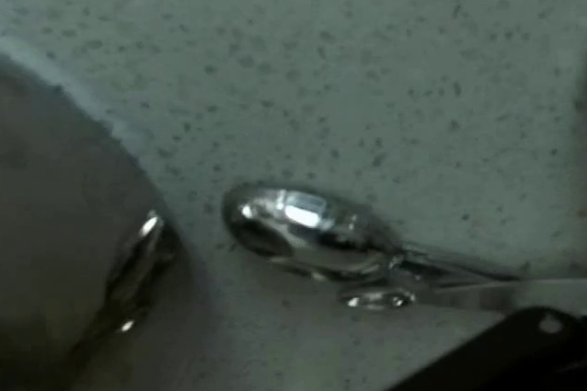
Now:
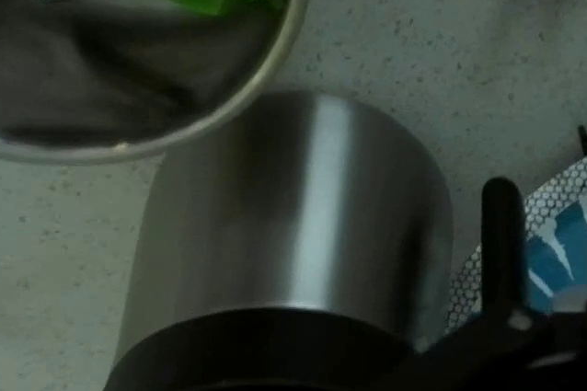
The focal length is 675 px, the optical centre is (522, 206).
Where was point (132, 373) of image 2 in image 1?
moved
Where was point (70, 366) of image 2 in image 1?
out of view
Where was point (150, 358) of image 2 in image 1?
out of view
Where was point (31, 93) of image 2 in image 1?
out of view
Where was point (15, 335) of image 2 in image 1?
out of view
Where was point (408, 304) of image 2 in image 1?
out of view
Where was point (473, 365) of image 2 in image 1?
on the gripper
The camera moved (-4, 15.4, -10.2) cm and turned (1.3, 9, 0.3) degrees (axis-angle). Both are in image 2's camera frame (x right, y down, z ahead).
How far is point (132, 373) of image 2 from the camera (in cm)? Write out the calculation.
Same point in image 1: it moved, so can't triangulate
Estimated depth: about 22.7 cm
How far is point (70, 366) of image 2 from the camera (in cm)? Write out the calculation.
Same point in image 1: out of view, so can't triangulate
Estimated depth: about 43.2 cm
